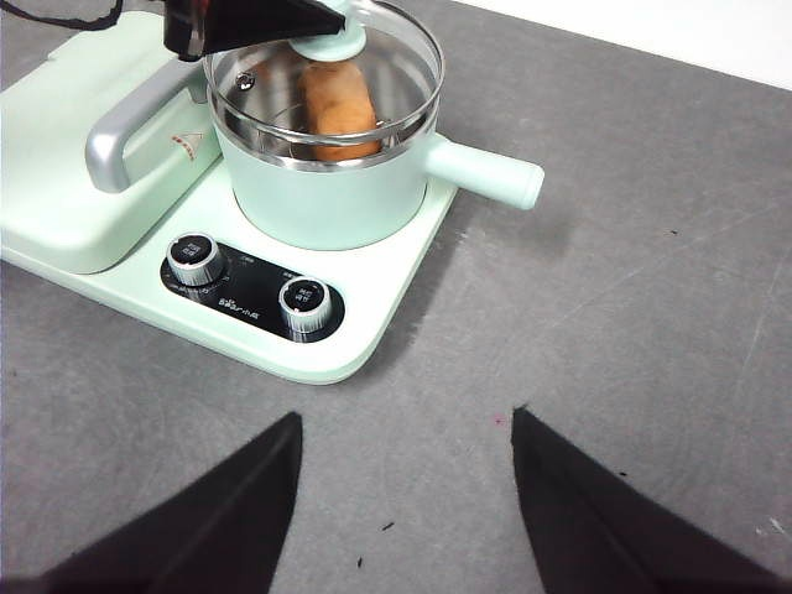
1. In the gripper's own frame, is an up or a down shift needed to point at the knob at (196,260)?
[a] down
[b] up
a
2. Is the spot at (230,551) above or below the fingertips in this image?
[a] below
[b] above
a
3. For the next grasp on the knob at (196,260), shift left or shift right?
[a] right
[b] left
b
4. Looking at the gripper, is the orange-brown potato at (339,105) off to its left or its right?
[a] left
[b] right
a
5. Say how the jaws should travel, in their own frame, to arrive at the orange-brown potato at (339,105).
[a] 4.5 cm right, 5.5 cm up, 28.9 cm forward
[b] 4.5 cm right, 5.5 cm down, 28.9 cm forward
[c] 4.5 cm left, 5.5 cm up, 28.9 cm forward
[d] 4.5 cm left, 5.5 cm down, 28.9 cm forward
c
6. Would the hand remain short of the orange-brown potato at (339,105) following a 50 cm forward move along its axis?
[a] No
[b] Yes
a
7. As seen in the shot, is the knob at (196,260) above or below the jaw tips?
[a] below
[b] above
b
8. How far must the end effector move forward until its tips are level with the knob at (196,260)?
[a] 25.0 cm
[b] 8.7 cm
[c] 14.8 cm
a
